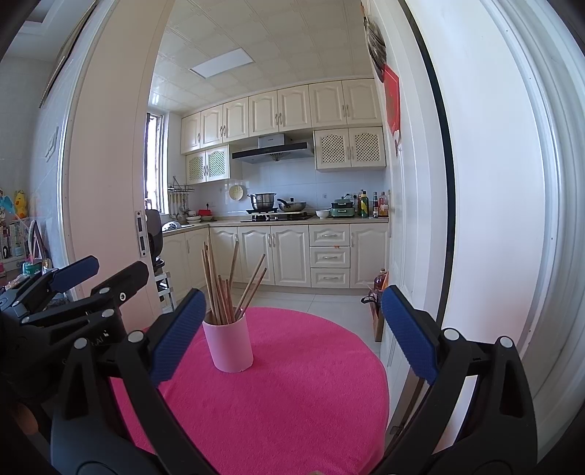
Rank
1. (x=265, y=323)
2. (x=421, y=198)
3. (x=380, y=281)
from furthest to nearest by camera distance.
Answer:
1. (x=380, y=281)
2. (x=265, y=323)
3. (x=421, y=198)

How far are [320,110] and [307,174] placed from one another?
0.787 m

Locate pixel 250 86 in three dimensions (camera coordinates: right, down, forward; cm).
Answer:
(-49.6, -157.9, 219.2)

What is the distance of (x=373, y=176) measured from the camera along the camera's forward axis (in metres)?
2.417

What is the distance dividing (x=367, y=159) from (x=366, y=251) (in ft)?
3.137

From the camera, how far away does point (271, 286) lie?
2.462 meters

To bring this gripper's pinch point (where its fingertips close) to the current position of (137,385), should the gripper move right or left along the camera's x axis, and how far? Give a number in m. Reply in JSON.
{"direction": "left", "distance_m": 0.048}

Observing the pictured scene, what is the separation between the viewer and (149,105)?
2122 mm

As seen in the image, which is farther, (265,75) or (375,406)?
(265,75)

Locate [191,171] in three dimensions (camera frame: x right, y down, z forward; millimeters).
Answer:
(-1449, -760, 2878)

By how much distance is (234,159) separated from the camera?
276.6cm

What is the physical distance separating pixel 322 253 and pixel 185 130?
8.088 ft

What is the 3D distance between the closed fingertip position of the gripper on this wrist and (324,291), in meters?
2.280

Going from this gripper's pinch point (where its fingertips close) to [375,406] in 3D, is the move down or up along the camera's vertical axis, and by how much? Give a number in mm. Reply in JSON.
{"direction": "down", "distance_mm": 229}

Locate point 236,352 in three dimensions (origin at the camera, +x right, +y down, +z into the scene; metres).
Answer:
(-0.100, 0.219, 0.336)

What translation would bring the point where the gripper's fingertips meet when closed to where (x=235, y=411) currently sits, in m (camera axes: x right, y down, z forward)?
(-0.089, 0.241, 0.112)

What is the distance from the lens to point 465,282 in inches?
12.04

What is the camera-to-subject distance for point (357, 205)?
8.068 feet

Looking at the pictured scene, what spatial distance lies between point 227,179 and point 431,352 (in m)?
3.019

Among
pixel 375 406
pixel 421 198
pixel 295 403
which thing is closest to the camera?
pixel 375 406

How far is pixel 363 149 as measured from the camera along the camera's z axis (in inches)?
87.06

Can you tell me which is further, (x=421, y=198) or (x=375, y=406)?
(x=421, y=198)

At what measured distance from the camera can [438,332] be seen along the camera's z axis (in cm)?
7.1

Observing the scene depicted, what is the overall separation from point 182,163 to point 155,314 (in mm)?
2760

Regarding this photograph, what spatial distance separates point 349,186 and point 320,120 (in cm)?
82.1

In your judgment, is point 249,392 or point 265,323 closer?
point 249,392

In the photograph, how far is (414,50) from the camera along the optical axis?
0.339 m
